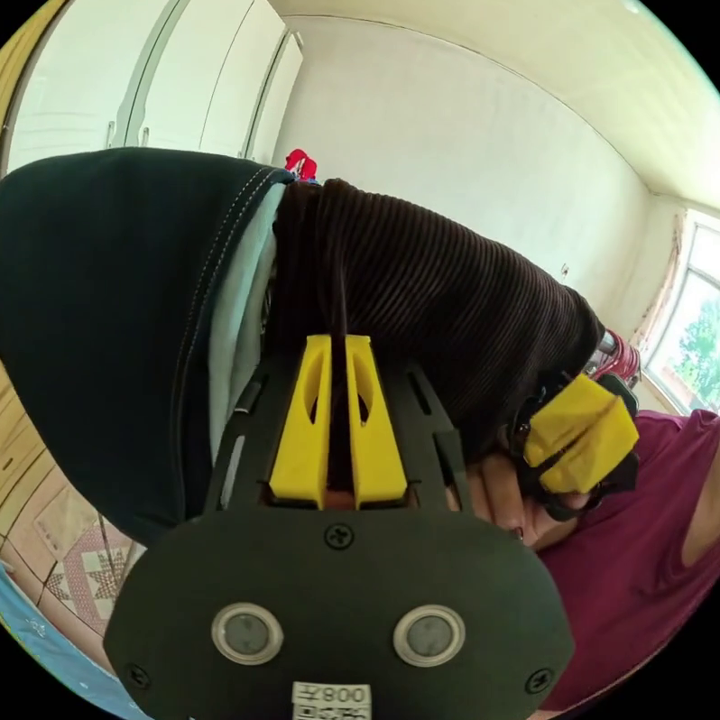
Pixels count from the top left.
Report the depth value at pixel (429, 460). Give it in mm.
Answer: 72 mm.
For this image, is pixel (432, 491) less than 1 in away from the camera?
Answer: No.
